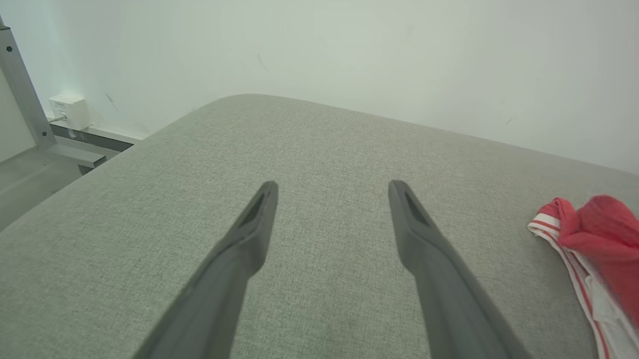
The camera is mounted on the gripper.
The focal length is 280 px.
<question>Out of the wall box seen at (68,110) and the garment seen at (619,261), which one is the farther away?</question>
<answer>wall box</answer>
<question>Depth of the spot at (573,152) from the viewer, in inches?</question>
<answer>23.3</answer>
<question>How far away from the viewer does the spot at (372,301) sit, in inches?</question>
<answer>7.9</answer>
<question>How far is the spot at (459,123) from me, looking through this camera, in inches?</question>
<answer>24.3</answer>
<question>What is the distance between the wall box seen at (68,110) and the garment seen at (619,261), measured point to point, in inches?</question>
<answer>46.0</answer>
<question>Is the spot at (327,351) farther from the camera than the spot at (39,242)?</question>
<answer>nope</answer>
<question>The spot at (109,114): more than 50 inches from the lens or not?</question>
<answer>nope</answer>
